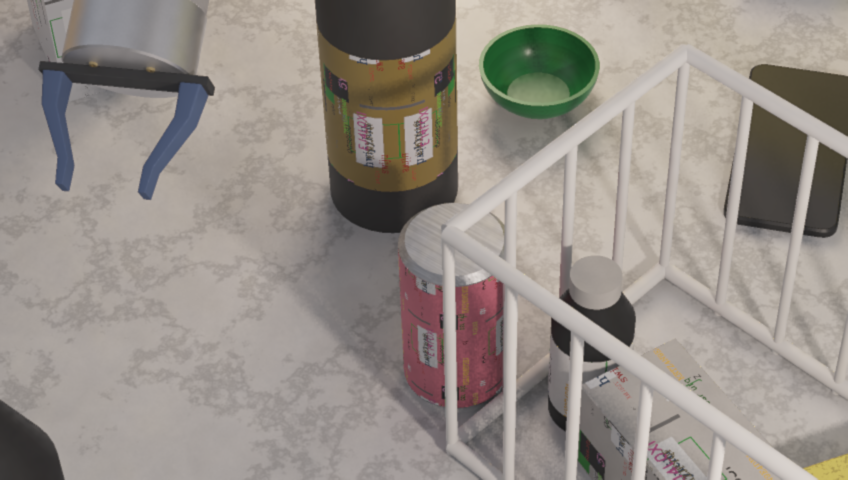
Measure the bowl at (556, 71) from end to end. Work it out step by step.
Actual size ≈ 8.3 cm
Opposite edges: (480, 71), (598, 71)
Apparent size = 598 - 480 = 118 px
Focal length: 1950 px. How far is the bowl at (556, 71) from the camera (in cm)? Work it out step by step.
Depth = focal length × actual size / apparent size = 1950 × 8.3 / 118 = 137.2 cm
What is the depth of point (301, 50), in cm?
143.5
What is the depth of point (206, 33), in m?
1.450
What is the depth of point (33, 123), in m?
1.388
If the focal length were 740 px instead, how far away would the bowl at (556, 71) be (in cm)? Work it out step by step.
Depth = focal length × actual size / apparent size = 740 × 8.3 / 118 = 52.1 cm
